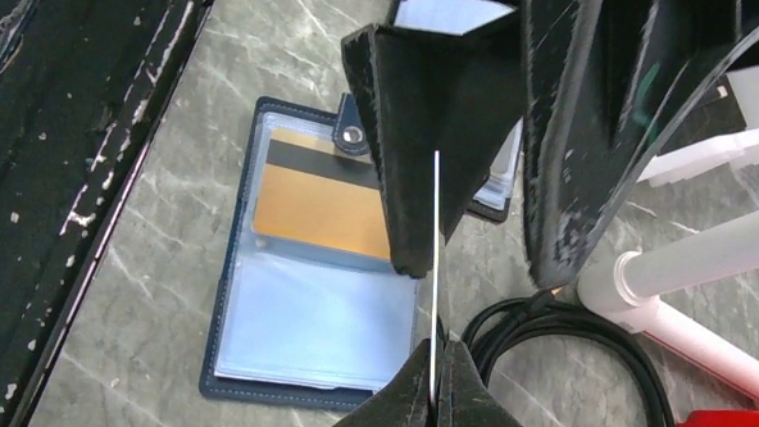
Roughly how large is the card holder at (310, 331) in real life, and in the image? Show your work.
Physical span ≈ 13.3 cm
Edges: (296, 406), (348, 153)
Span in pixels = √((348 − 296)² + (406 − 153)²) = 258 px
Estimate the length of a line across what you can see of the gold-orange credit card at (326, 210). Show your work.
Physical span ≈ 4.9 cm
Edges: (319, 245), (338, 153)
Span in pixels = √((338 − 319)² + (245 − 153)²) = 94 px
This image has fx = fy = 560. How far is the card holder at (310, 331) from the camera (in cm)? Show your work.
Depth = focal length × physical span / span in pixels = 560 × 13.3 / 258 = 28.9 cm
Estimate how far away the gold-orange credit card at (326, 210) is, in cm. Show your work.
Depth = focal length × physical span / span in pixels = 560 × 4.9 / 94 = 29.2 cm
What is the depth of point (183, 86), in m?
0.293
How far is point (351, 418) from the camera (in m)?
0.093
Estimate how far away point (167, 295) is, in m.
0.272
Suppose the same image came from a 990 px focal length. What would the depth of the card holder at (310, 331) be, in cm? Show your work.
Depth = focal length × physical span / span in pixels = 990 × 13.3 / 258 = 51.0 cm
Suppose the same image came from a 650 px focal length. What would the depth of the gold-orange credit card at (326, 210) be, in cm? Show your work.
Depth = focal length × physical span / span in pixels = 650 × 4.9 / 94 = 33.9 cm
